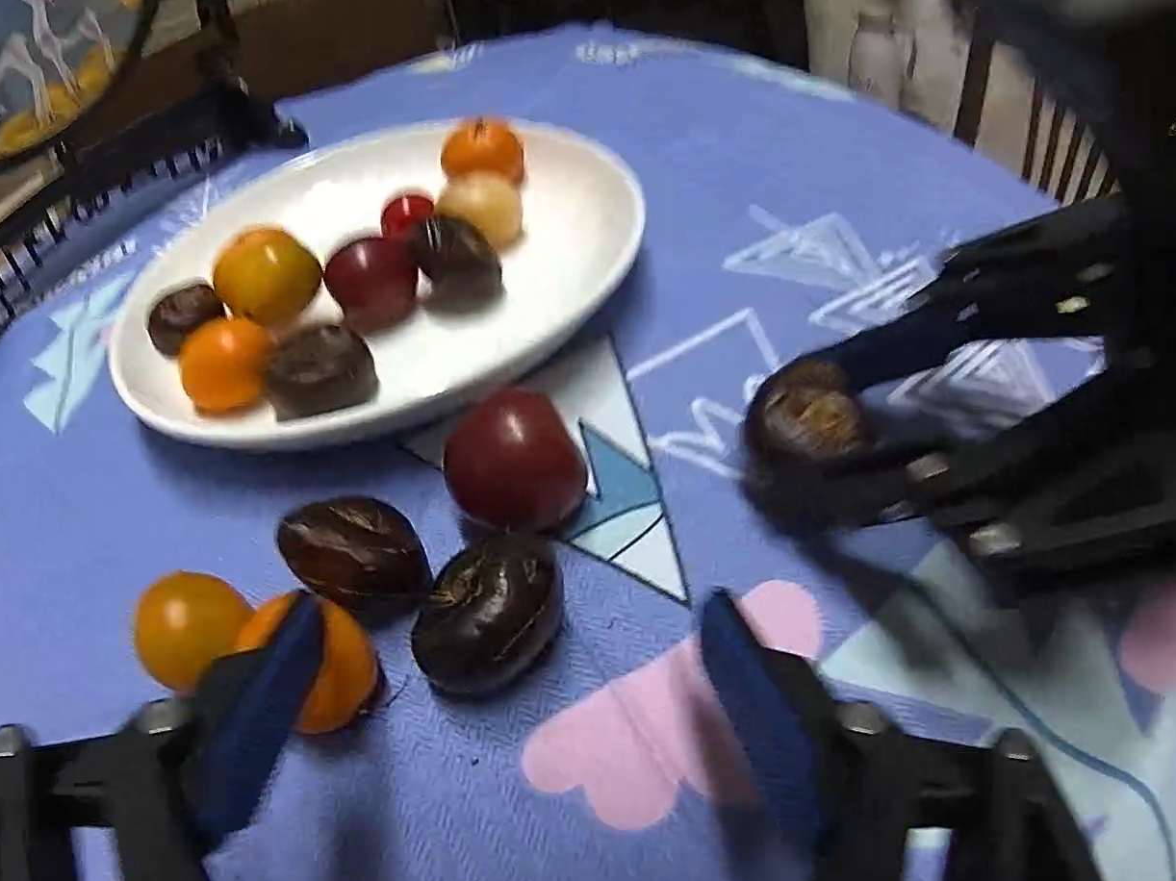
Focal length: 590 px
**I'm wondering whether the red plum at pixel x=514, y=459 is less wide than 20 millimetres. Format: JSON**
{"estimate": false}

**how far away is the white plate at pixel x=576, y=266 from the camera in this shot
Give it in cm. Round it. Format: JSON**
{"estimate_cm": 25}

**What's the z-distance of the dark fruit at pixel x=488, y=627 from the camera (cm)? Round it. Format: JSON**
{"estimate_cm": 12}

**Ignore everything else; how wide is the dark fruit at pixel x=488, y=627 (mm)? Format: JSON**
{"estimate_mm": 41}

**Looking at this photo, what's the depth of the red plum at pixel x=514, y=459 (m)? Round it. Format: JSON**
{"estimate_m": 0.15}

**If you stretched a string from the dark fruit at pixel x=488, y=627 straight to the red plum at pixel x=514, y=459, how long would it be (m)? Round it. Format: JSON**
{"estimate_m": 0.05}

